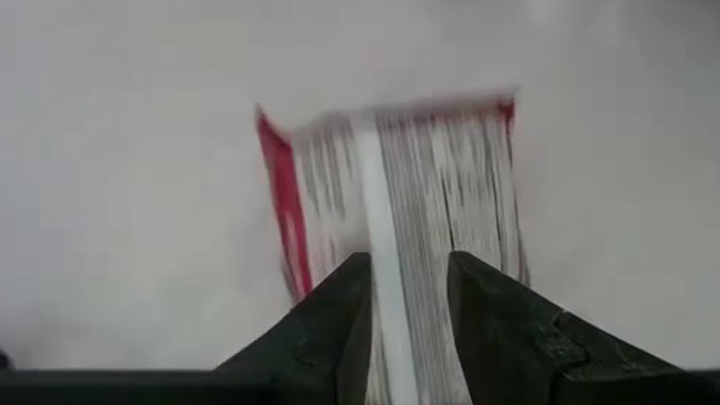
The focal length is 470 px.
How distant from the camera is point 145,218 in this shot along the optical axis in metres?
0.227

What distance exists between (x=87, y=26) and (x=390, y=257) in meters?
0.198

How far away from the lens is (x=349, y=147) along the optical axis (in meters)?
0.192

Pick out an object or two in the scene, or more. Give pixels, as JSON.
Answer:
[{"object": "silver-red packet", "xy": [400, 189]}]

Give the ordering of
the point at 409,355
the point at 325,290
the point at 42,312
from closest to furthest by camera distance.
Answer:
the point at 325,290, the point at 409,355, the point at 42,312

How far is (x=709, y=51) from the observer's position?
233mm

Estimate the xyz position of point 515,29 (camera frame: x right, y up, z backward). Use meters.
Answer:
(0.080, 0.089, -0.236)

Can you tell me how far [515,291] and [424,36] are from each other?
7.32 inches

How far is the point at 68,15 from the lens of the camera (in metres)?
0.242

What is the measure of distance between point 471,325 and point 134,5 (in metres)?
0.243

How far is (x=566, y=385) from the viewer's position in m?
0.054

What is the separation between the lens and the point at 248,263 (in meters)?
0.224

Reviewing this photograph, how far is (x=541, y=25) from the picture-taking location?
0.236 metres

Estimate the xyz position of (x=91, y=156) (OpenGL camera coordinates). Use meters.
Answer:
(-0.133, 0.023, -0.232)

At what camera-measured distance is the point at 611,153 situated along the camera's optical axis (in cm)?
22.8

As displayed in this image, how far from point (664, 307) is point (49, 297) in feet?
0.955

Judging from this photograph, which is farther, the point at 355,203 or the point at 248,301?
the point at 248,301

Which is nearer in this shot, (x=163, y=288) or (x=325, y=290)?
(x=325, y=290)
